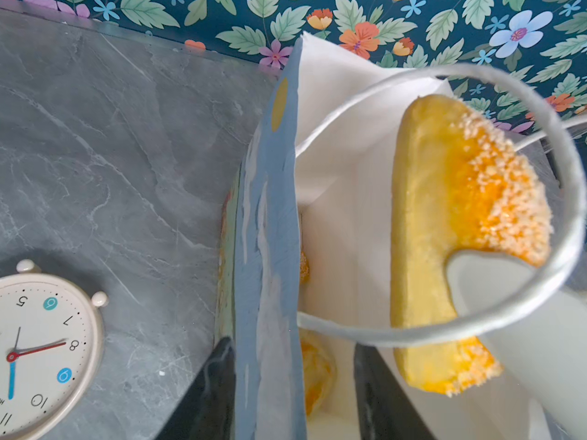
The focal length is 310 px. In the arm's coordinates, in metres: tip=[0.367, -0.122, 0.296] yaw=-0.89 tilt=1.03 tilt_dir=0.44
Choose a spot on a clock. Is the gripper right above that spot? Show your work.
Clock: pixel (3, 359)
Spot straight below the gripper: (289, 356)
Offset right in the picture ≈ -0.153 m
Offset up in the picture ≈ 0.003 m
Picture right, in the arm's axes = (cos(yaw), sin(yaw)) = (cos(-0.89), sin(-0.89)) = (0.629, -0.777)
Picture up, in the arm's axes = (-sin(yaw), cos(yaw)) = (0.777, 0.629)
Move = offset right * picture right + offset up * picture up = -0.153 * (0.629, -0.777) + 0.003 * (0.777, 0.629) = (-0.094, 0.121) m
Goal = tip + move = (0.367, -0.122) + (-0.094, 0.121) = (0.273, -0.001) m
Distance to move = sqrt((-0.094)^2 + 0.121^2) = 0.153 m
Lined up (within 0.02 m)? 0.153 >= 0.02, so no
